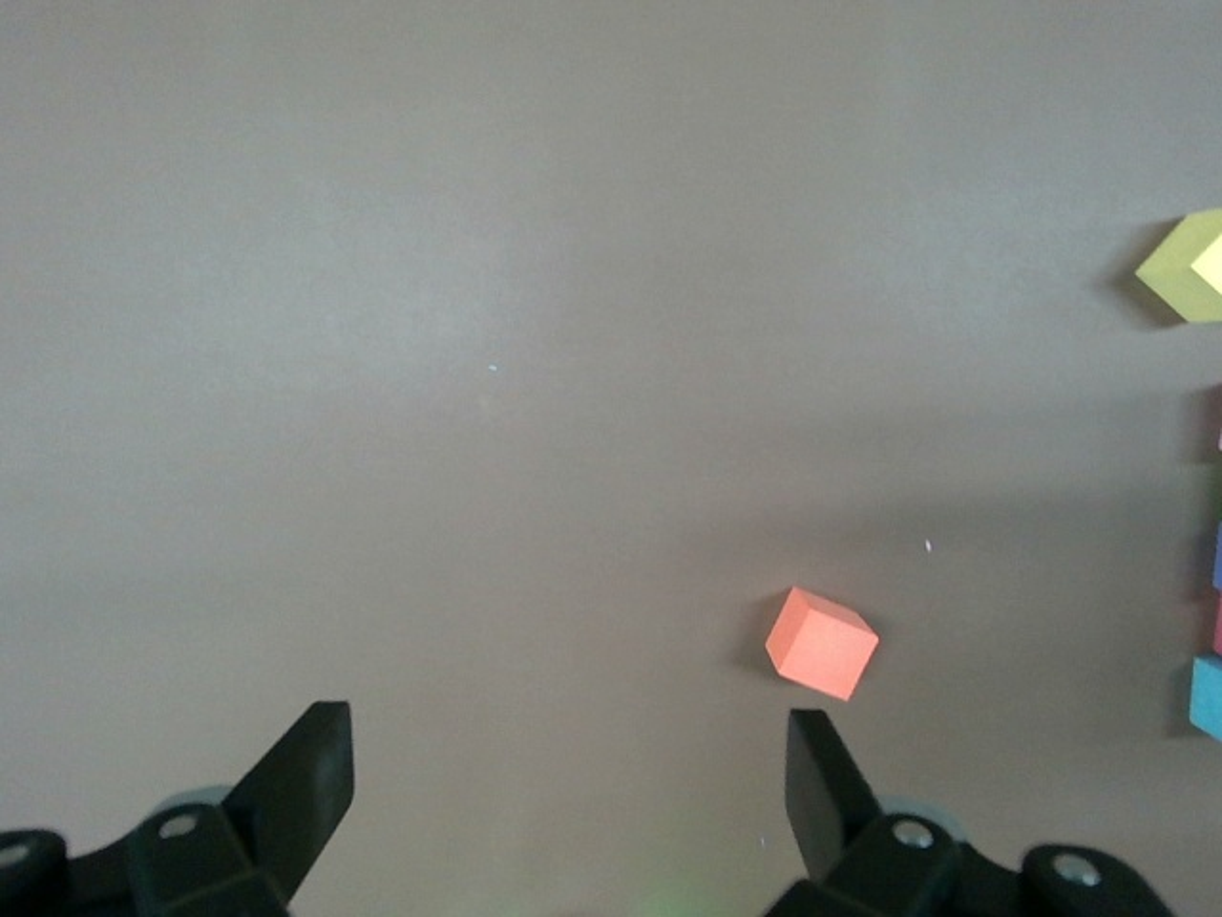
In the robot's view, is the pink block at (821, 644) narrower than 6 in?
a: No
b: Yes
b
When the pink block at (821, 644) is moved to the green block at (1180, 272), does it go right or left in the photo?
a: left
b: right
b
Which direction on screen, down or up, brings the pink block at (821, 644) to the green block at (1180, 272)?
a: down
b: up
b
